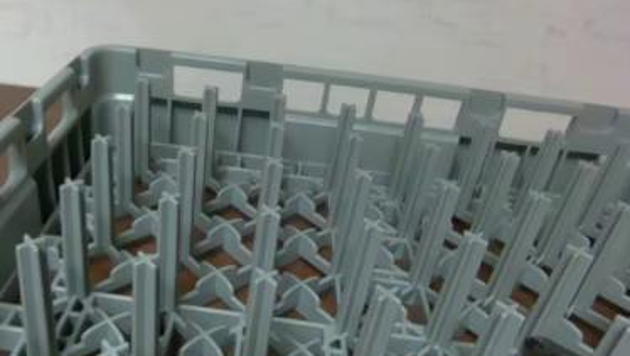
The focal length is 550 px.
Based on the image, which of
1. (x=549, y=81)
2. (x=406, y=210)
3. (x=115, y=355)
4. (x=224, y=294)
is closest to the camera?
(x=115, y=355)

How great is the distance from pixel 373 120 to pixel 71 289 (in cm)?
29.3

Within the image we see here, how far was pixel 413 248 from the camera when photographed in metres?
0.408

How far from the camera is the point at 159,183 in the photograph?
0.418 m

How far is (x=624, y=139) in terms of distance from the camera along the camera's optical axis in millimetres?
500

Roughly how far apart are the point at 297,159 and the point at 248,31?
16.9cm

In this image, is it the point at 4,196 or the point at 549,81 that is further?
the point at 549,81

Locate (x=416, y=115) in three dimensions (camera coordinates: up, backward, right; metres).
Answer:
(0.052, -0.474, 0.083)

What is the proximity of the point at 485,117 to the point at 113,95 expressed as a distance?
0.319 m

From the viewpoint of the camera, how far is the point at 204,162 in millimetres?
440

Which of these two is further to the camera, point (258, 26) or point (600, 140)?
point (258, 26)

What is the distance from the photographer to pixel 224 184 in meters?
0.440

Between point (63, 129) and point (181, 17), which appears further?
point (181, 17)

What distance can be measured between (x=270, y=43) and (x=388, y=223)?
245 millimetres

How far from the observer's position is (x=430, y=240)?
0.362 m

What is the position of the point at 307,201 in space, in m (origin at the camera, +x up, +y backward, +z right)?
(-0.019, -0.433, -0.007)

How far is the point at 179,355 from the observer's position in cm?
28.2

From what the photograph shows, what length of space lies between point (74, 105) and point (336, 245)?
22.7cm

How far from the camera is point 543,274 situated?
39.8cm

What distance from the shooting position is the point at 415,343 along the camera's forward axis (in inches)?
12.93

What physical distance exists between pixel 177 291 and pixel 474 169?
0.917 feet

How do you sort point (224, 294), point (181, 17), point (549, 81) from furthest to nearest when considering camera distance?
1. point (549, 81)
2. point (181, 17)
3. point (224, 294)

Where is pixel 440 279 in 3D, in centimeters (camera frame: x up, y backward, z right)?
(-7.0, -39.2, 8.5)
